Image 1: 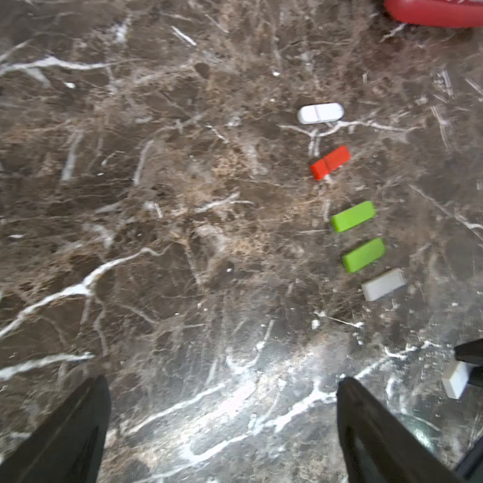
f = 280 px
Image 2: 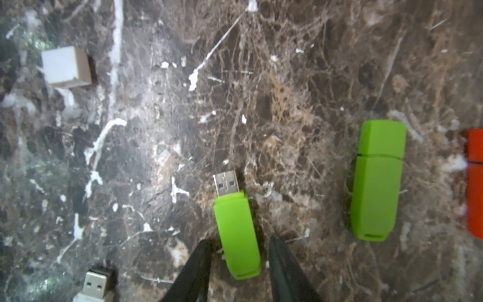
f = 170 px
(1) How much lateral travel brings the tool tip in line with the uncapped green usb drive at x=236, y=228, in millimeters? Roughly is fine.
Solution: 3 mm to the left.
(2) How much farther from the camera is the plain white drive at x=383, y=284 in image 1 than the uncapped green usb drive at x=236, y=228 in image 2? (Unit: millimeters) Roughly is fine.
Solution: 223 mm.
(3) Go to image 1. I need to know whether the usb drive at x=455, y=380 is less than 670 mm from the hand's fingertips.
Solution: Yes.
